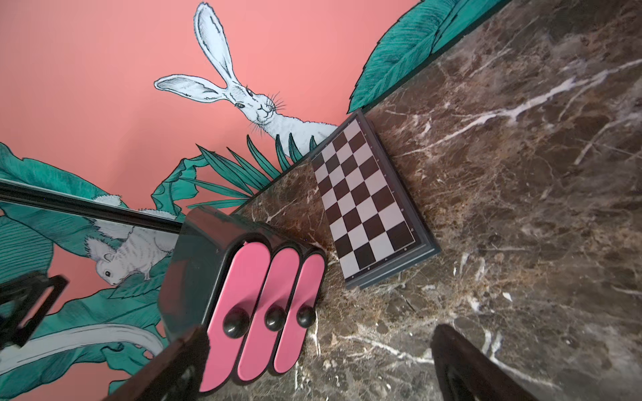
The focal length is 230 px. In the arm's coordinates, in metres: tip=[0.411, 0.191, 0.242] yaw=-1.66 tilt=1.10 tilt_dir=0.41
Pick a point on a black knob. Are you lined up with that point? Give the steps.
Black knob: pixel (236, 322)
Where the gripper would land, going straight down: (462, 326)
Error right in the picture ≈ -0.203 m
Error up in the picture ≈ 0.001 m
Picture right, in the arm's axes = (cos(yaw), sin(yaw)) = (cos(-1.66), sin(-1.66)) = (-0.089, -0.996)
Picture up, in the arm's axes = (-sin(yaw), cos(yaw)) = (0.996, -0.089)
Move = error right × picture right + error up × picture up = -0.203 × (-0.089, -0.996) + 0.001 × (0.996, -0.089) = (0.019, 0.202) m
Target = tip + move = (0.411, 0.191) + (0.019, 0.202) = (0.430, 0.393) m
Length of the move = √(0.019² + 0.202²) = 0.203 m
Lined up (within 0.02 m)? 0.203 ≥ 0.02, so no
